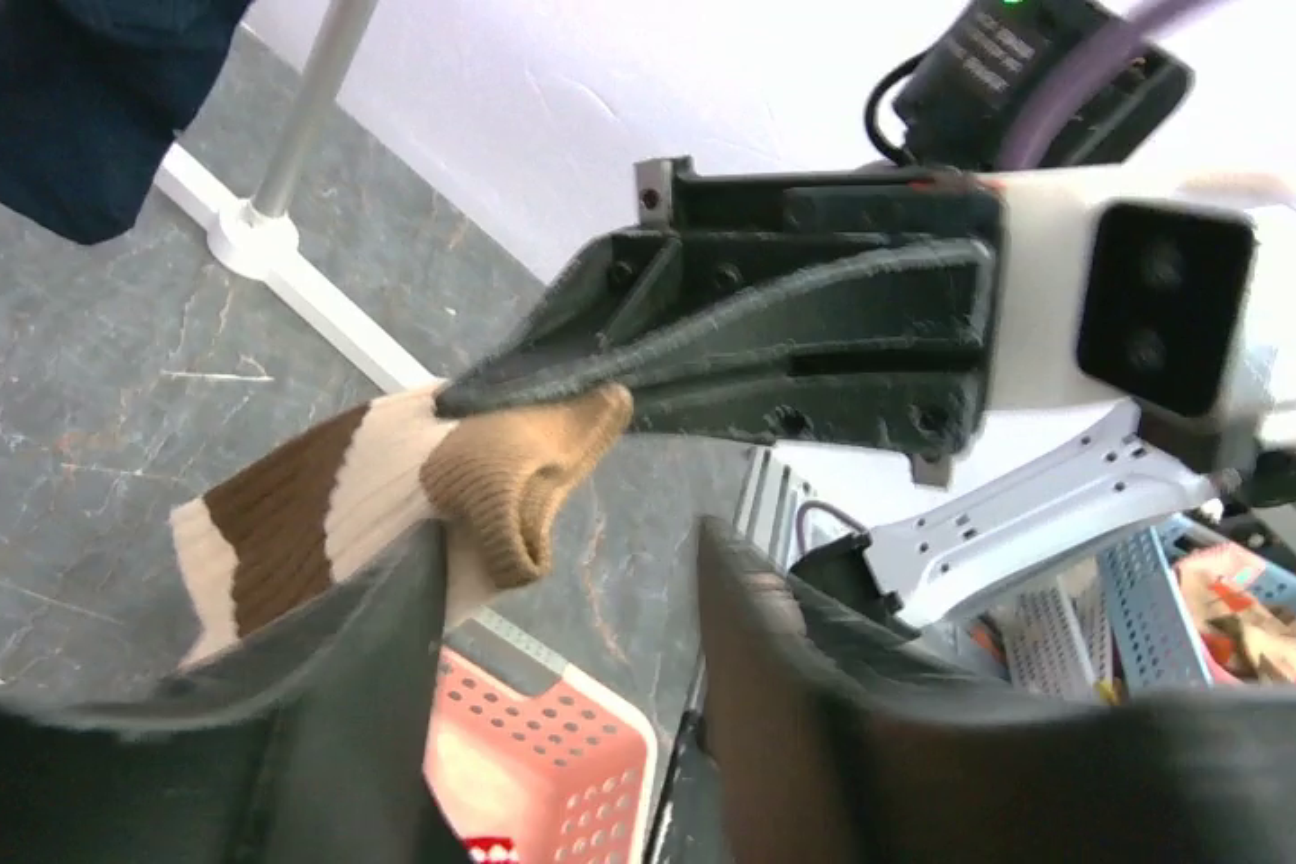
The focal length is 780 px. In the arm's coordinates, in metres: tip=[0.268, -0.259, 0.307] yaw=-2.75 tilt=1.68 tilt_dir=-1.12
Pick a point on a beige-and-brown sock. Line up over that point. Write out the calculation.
Beige-and-brown sock: pixel (389, 467)
Where the gripper would land: (550, 551)
Gap right in the image ≈ -0.028 m
Gap up in the image ≈ 0.029 m
Image right, in the arm's axes = (cos(yaw), sin(yaw)) = (cos(-2.75), sin(-2.75)) = (-0.924, -0.382)
Image up, in the arm's axes = (-sin(yaw), cos(yaw)) = (0.382, -0.924)
Move = gap right × image right + gap up × image up = -0.028 × (-0.924, -0.382) + 0.029 × (0.382, -0.924) = (0.037, -0.016) m
Target = tip + move = (0.268, -0.259) + (0.037, -0.016) = (0.305, -0.275) m
Length of the move = √(0.037² + (-0.016)²) = 0.040 m
Already lined up (within 0.02 m)? 0.040 ≥ 0.02, so no
